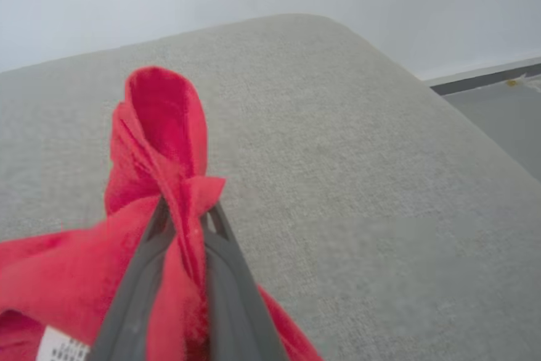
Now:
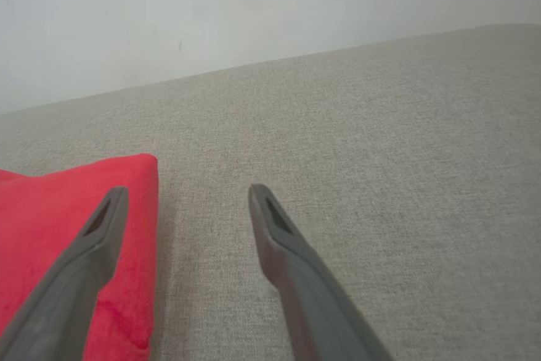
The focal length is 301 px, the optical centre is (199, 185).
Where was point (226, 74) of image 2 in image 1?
[17, 94]
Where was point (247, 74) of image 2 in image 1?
[36, 95]
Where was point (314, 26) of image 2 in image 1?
[133, 22]
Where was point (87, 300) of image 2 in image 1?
on the gripper
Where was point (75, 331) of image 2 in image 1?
on the gripper
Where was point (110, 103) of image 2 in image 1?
out of view
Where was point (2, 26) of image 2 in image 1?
out of view
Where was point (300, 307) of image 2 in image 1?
on the gripper
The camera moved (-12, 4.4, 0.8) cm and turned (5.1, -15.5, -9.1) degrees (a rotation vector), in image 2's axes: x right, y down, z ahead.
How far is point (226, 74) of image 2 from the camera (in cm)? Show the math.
Same point in image 1: (17, 94)
Lens distortion: small
Without the rotation = (17, 94) rotated by (-5.1, 15.5, 9.1) degrees = (129, 112)
Parallax in x = 129 - 226 = -97 px
Pixels from centre = 129 - 199 = -70 px
Depth = (focal length × move right - pixels from centre × move ahead) / parallax = (301 × (-12) - (-70) × 0.8) / (-97) = (-3612 - (-56)) / (-97) = -3556 / (-97) = 36.7 cm
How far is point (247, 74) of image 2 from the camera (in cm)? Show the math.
Same point in image 1: (36, 95)
Lens distortion: small
Without the rotation = (36, 95) rotated by (-5.1, 15.5, 9.1) degrees = (144, 115)
Parallax in x = 144 - 247 = -103 px
Pixels from centre = 144 - 199 = -55 px
Depth = (focal length × move right - pixels from centre × move ahead) / parallax = (301 × (-12) - (-55) × 0.8) / (-103) = (-3612 - (-44)) / (-103) = -3568 / (-103) = 34.6 cm
